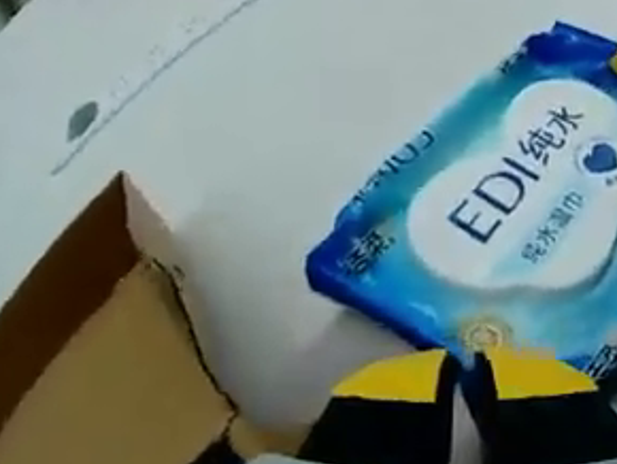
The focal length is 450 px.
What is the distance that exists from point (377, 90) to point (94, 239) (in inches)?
7.06

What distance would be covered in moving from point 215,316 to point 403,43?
0.634 ft

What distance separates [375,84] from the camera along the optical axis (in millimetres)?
250

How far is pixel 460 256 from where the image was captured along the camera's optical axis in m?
0.149

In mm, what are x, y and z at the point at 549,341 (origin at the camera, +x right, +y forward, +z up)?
(74, 126, -38)

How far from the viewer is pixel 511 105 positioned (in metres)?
0.171

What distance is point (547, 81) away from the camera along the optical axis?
0.171 meters

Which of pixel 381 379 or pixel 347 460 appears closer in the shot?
pixel 347 460

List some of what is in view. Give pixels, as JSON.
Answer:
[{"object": "open cardboard shoe box", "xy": [71, 394]}]

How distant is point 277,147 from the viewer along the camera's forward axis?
25.2cm

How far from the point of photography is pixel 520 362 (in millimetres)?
97

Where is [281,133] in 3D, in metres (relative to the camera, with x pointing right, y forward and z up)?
(-0.016, 0.256, 0.055)

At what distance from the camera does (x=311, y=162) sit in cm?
23.9

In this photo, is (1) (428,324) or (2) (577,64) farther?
(2) (577,64)

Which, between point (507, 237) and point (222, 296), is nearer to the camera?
point (507, 237)

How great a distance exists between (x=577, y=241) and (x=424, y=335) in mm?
62

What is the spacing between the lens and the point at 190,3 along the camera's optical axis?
384 millimetres

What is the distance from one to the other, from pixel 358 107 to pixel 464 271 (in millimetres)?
132
